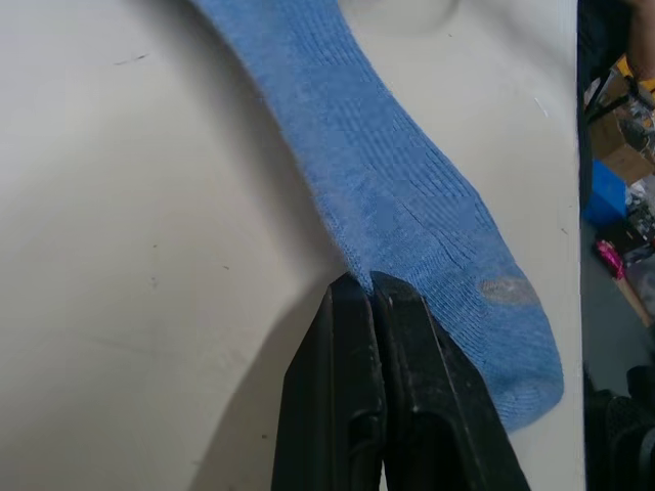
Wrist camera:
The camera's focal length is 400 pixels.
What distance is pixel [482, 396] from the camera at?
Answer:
6.1 centimeters.
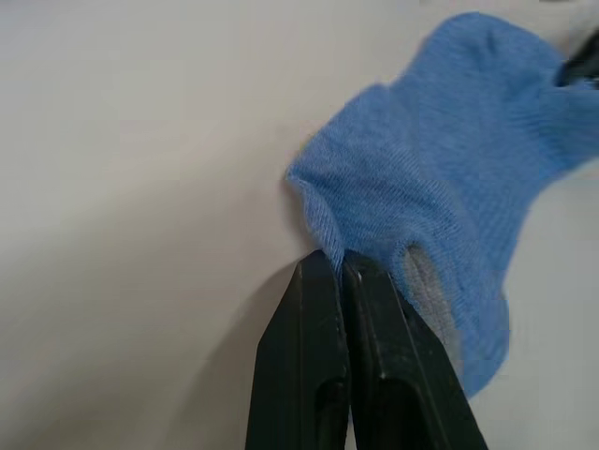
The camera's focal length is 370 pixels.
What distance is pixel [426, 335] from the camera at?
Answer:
6.6 centimeters.
